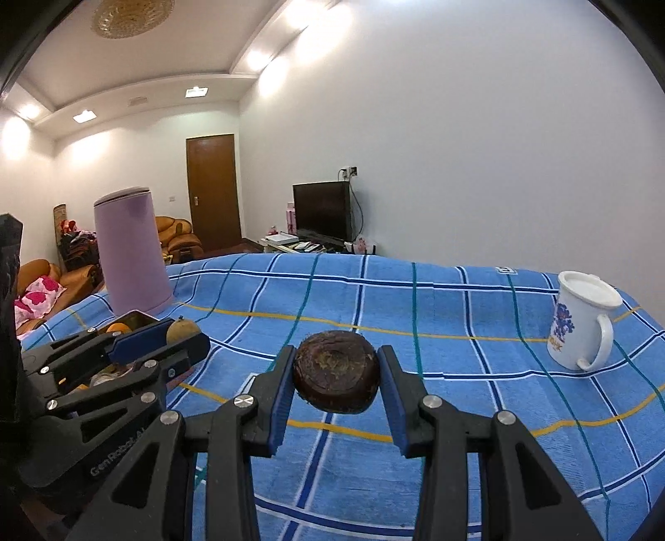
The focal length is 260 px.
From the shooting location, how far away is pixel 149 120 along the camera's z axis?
2721 millimetres

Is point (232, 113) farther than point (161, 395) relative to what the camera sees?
Yes

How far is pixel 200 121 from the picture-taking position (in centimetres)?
328.9

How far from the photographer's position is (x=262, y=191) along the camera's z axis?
3.26 m

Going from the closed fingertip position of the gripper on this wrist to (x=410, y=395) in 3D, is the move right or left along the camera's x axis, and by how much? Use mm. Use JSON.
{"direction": "right", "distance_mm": 25}

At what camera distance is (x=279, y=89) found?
7.682 feet

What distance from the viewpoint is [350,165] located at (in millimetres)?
1807

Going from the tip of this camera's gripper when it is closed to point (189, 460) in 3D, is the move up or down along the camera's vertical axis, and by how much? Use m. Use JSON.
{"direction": "down", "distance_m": 0.018}

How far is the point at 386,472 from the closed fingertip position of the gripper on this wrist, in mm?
101

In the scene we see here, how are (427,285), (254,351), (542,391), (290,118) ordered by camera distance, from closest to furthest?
1. (542,391)
2. (254,351)
3. (427,285)
4. (290,118)

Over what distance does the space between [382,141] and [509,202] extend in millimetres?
933

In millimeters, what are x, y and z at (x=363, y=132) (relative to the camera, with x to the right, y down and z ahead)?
(206, -1108, 1602)

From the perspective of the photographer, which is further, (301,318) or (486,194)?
(486,194)

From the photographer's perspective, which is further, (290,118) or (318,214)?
(290,118)

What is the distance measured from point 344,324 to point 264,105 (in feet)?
11.72

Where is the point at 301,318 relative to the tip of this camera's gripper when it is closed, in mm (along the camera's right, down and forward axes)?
(-48, 8, 218)

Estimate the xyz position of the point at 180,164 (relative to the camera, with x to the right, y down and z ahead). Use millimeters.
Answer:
(-2597, -2049, 3349)

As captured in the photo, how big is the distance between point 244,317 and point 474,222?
1248 mm

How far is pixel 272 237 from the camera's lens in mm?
2432

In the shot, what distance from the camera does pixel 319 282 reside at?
390 mm

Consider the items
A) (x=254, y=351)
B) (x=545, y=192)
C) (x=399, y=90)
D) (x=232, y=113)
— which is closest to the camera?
(x=254, y=351)

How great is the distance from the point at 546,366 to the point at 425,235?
133.9 cm

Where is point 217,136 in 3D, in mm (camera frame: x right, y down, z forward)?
(-2059, -2614, 3561)

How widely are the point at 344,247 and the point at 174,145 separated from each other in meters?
3.73

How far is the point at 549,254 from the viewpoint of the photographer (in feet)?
2.85

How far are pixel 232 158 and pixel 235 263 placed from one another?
172.51 inches

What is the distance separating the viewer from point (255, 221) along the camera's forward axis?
3.71 m
